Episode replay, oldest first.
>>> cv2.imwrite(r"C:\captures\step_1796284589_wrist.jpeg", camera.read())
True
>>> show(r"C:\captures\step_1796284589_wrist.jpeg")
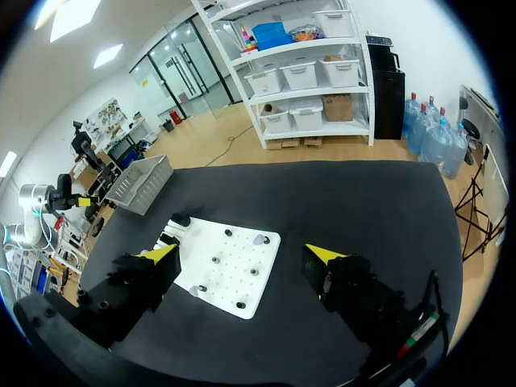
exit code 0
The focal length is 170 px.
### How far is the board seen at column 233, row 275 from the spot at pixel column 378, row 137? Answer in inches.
69.9

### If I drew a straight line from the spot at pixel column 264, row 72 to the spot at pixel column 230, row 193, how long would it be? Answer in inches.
50.0

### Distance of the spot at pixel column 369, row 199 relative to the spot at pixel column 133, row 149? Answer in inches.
162.7

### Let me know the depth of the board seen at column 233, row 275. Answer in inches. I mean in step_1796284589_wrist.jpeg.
10.4

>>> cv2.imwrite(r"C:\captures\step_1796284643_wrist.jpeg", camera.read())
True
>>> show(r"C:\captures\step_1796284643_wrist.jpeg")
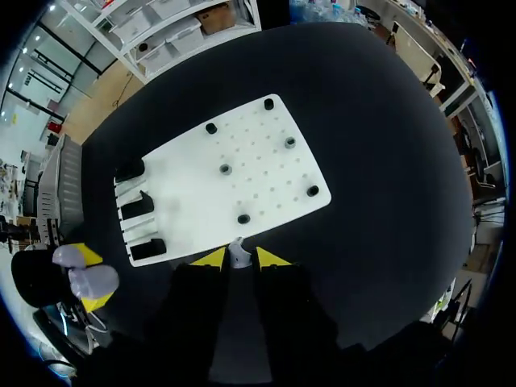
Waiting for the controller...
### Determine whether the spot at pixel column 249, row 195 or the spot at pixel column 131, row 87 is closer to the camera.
spot at pixel column 249, row 195

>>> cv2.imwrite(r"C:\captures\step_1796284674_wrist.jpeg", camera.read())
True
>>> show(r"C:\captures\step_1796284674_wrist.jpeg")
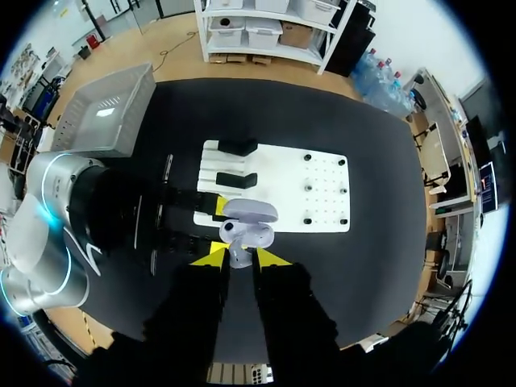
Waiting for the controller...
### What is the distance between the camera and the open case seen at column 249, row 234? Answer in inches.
5.6

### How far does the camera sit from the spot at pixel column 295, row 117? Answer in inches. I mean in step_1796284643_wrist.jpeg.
7.8

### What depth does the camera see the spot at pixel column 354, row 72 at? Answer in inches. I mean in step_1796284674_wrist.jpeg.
49.1

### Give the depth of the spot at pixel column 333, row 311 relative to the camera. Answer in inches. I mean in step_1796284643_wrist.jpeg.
6.1

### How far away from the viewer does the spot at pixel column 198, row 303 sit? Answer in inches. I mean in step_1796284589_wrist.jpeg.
9.8

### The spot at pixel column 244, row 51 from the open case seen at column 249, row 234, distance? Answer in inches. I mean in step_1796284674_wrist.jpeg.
64.6

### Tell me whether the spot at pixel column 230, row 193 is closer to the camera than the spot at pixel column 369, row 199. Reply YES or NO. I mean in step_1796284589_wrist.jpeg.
NO

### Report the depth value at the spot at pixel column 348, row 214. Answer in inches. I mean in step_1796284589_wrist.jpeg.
10.3

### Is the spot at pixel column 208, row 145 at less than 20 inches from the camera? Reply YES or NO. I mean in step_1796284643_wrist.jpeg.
YES

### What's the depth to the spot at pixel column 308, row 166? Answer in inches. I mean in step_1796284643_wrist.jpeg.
7.2

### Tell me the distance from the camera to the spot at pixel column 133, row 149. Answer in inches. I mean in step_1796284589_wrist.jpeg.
124.2

